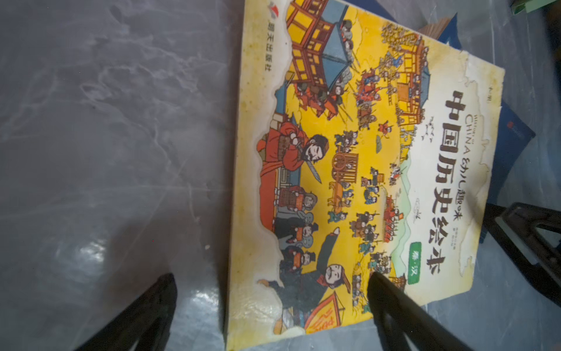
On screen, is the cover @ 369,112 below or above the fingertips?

The cover @ 369,112 appears above the fingertips in the photo.

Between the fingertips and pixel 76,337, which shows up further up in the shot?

In the shot, the fingertips appear further up.

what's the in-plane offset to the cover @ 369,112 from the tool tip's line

In the wrist camera view, aligning the jaws with the cover @ 369,112 takes a move of 63 millimetres to the right and 63 millimetres up.

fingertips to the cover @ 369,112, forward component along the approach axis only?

The forward offset of the cover @ 369,112 from the gripper's fingertips along the gripper's pointing direction is 67 millimetres.

